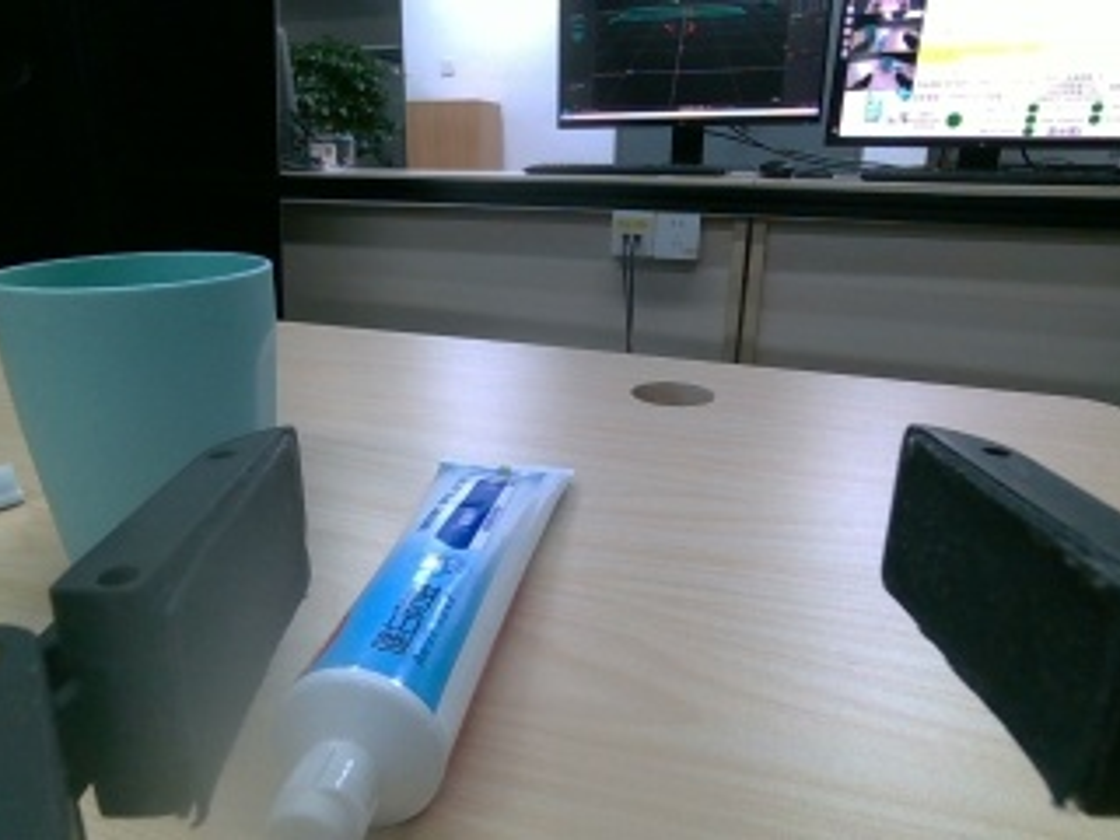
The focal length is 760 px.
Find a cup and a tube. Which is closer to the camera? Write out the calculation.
Cup: pixel (131, 330), depth ≈ 21.5 cm
Tube: pixel (379, 694), depth ≈ 15.1 cm
Depths: 15.1 < 21.5
Closer: tube
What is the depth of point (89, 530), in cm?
24.1
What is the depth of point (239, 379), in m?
0.240
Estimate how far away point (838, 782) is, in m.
0.175
